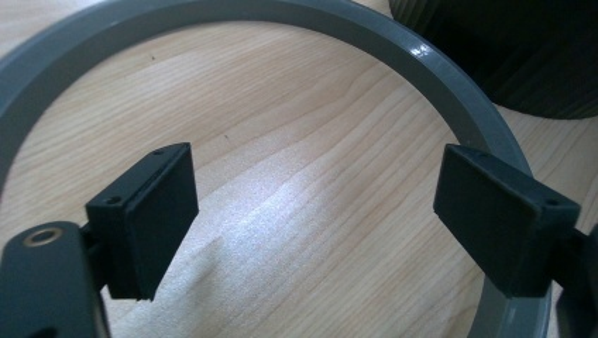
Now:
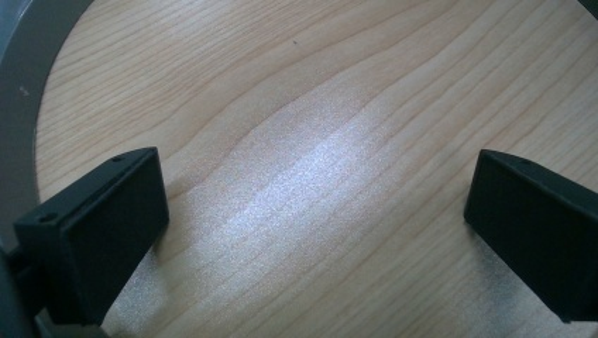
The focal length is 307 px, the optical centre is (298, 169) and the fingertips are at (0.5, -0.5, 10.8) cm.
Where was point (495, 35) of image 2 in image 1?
[377, 131]
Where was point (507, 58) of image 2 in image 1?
[384, 149]
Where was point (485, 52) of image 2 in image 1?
[369, 144]
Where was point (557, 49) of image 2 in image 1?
[419, 143]
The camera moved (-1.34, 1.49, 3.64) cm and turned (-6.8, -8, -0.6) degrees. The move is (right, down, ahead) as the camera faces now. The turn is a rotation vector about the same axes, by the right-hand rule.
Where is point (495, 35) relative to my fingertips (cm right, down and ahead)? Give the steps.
Match in image 1: (377, 131)
Lens distortion: small
With the camera's turn undone = (377, 131) rotated by (6.8, 8, 0.6) degrees = (428, 92)
Disparity in x = 428 − 495 = -67 px
Pixels from centre = 428 − 298 = 130 px
Depth = (focal length × move right − pixels from centre × move ahead) / disparity = (307 × (-1.34) − 130 × 3.64) / (-67) = (-411.38 − 473.2) / (-67) = -884.58 / (-67) = 13.2 cm
Right of the camera = (x − centre x) × depth / focal length = (495 − 298) × 13.2 / 307 = 8.5 cm
Down from the camera = (y − centre y) × depth / focal length = (35 − 169) × 13.2 / 307 = -5.8 cm
From the fingertips = (right, down, depth) − fingertips = (8.5, -5.8, 13.2) − (0.5, -0.5, 10.8) = (8.0, -5.3, 2.4) cm
Would closing now pinch that exact spot? no
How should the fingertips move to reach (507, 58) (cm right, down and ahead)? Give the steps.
Match in image 1: (384, 149)
Lens distortion: small
With the camera's turn undone = (384, 149) rotated by (6.8, 8, 0.6) degrees = (435, 111)
Disparity in x = 435 − 507 = -72 px
Pixels from centre = 435 − 298 = 137 px
Depth = (focal length × move right − pixels from centre × move ahead) / disparity = (307 × (-1.34) − 137 × 3.64) / (-72) = (-411.38 − 498.68) / (-72) = -910.06 / (-72) = 12.6 cm
Right of the camera = (x − centre x) × depth / focal length = (507 − 298) × 12.6 / 307 = 8.6 cm
Down from the camera = (y − centre y) × depth / focal length = (58 − 169) × 12.6 / 307 = -4.6 cm
From the fingertips = (right, down, depth) − fingertips = (8.6, -4.6, 12.6) − (0.5, -0.5, 10.8) = (8.1, -4.1, 1.8) cm
Would closing now pinch that exact spot? no
